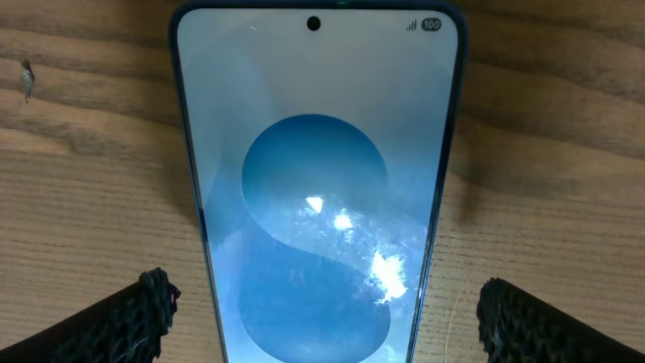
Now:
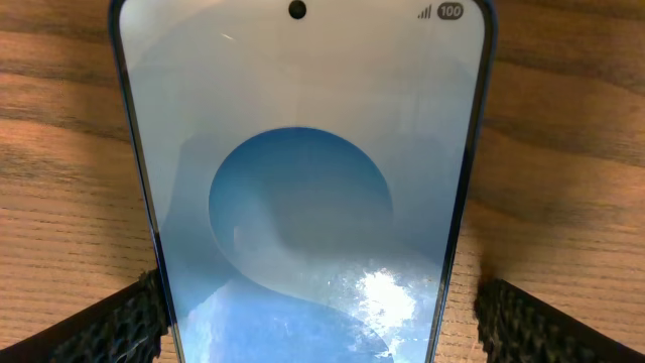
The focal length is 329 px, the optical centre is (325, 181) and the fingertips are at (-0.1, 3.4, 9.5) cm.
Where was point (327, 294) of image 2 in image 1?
[335, 249]
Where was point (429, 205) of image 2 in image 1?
[418, 177]
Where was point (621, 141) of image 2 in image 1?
[575, 127]
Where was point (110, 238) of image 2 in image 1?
[159, 205]
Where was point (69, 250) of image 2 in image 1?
[126, 215]
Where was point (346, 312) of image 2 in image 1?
[351, 265]
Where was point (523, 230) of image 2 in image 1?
[496, 199]
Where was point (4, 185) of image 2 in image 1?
[78, 161]
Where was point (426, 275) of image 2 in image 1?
[415, 235]
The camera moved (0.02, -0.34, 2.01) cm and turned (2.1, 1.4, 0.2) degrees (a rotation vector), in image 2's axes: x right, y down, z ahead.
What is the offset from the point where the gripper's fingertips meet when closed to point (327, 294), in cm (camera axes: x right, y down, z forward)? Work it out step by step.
In image 1: (335, 249)
Lens distortion: small
Without the rotation = (335, 249) rotated by (-2.1, -1.4, -0.2) degrees = (327, 262)
Disparity in y = 262 - 294 = -32 px
Pixels from centre = 262 - 181 = 81 px
Depth = (focal length * move down - pixels from centre * move ahead) / disparity = (329 * (-0.34) - 81 * 2.01) / (-32) = (-111.86 - 162.81) / (-32) = -274.67 / (-32) = 8.6 cm
Right of the camera = (x - centre x) * depth / focal length = (327 - 325) * 8.6 / 329 = 0.1 cm
Down from the camera = (y - centre y) * depth / focal length = (294 - 181) * 8.6 / 329 = 3.0 cm
Offset = (right, down, depth) - fingertips = (0.1, 3.0, 8.6) - (-0.1, 3.4, 9.5) = (0.2, -0.4, -0.9) cm
Between the fingers? yes
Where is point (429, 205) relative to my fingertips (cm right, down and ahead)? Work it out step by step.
In image 1: (418, 177)
Lens distortion: small
Without the rotation = (418, 177) rotated by (-2.1, -1.4, -0.2) degrees = (409, 189)
Disparity in x = 409 - 429 = -20 px
Pixels from centre = 409 - 325 = 84 px
Depth = (focal length * move right - pixels from centre * move ahead) / disparity = (329 * 0.02 - 84 * 2.01) / (-20) = (6.58 - 168.84) / (-20) = -162.26 / (-20) = 8.1 cm
Right of the camera = (x - centre x) * depth / focal length = (429 - 325) * 8.1 / 329 = 2.6 cm
Down from the camera = (y - centre y) * depth / focal length = (205 - 181) * 8.1 / 329 = 0.6 cm
Offset = (right, down, depth) - fingertips = (2.6, 0.6, 8.1) - (-0.1, 3.4, 9.5) = (2.7, -2.8, -1.4) cm
Between the fingers? no
